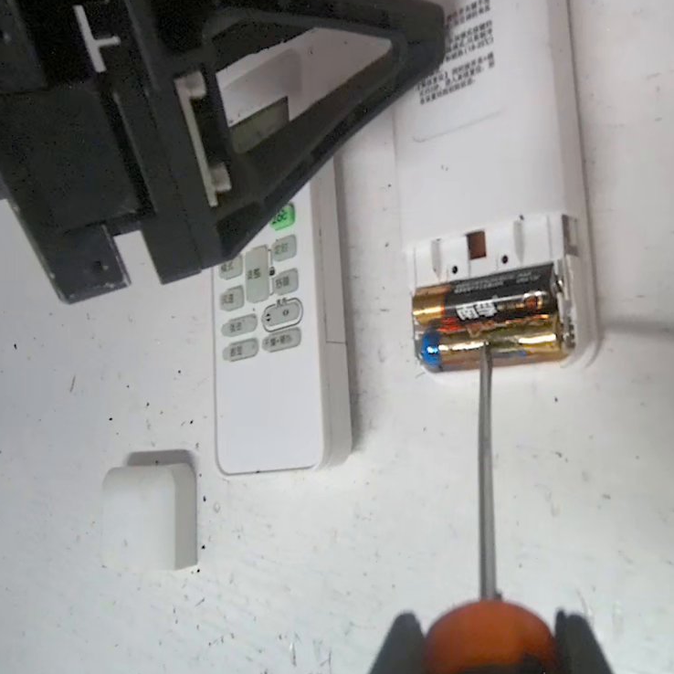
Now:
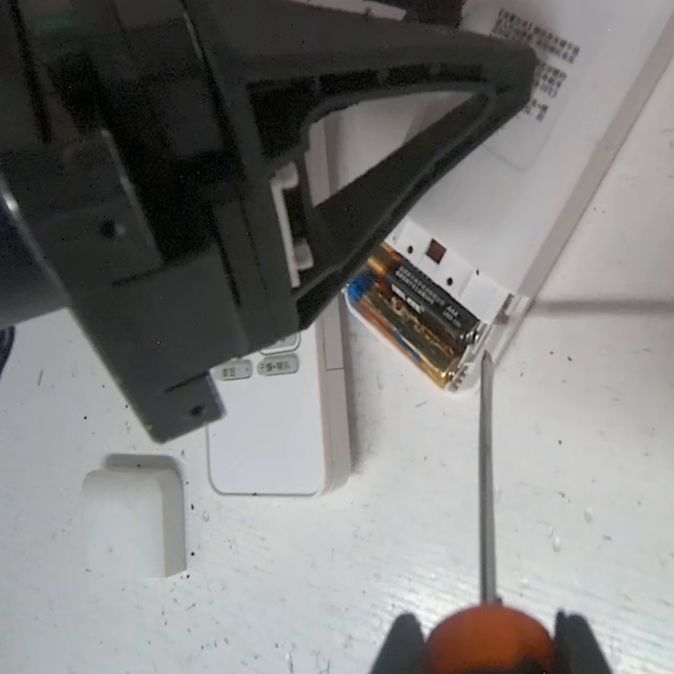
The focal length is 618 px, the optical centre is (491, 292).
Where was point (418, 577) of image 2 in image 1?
[418, 554]
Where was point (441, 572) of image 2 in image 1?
[440, 546]
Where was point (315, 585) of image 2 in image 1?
[318, 571]
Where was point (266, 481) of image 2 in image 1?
[268, 458]
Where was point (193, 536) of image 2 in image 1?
[204, 529]
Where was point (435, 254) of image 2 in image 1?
moved
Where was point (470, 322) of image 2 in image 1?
moved
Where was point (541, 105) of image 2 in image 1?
moved
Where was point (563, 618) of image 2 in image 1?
on the gripper
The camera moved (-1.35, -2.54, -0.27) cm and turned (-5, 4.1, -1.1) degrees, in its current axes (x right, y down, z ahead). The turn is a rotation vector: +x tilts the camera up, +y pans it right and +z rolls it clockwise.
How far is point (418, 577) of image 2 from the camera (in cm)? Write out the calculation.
In image 1: (418, 554)
Lens distortion: small, but non-square pixels can throw off triangulation
Estimated depth ≈ 18.6 cm
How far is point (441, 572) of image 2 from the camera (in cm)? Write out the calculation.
In image 1: (440, 546)
Lens distortion: small, but non-square pixels can throw off triangulation
Estimated depth ≈ 18.2 cm
